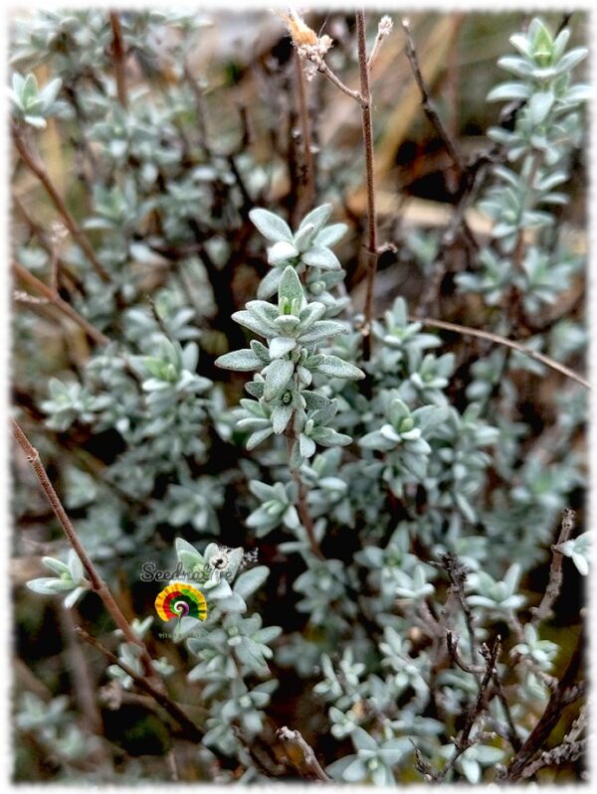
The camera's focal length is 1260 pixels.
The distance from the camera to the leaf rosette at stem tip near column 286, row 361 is 0.180 m.
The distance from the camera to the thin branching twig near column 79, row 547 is 0.193 m.
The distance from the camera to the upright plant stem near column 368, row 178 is 0.194 m.
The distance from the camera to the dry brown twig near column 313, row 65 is 0.186 m.
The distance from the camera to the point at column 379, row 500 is 0.234 m.
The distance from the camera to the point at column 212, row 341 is 0.269 m.
